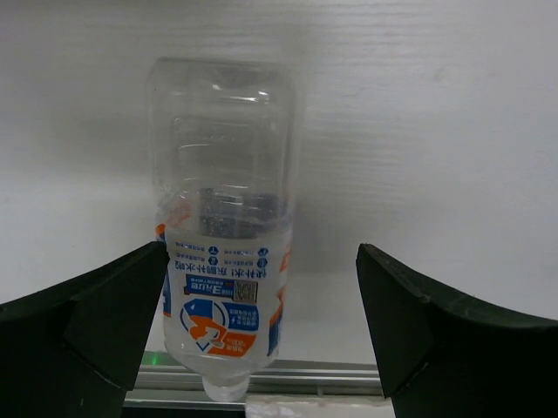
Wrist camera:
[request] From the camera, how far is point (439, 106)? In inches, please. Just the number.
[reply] 7.0
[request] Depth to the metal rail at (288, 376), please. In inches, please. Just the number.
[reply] 10.5
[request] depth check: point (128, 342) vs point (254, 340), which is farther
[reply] point (254, 340)
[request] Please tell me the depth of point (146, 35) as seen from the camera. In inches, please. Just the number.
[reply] 6.7
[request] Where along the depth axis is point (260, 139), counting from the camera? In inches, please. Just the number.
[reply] 7.4
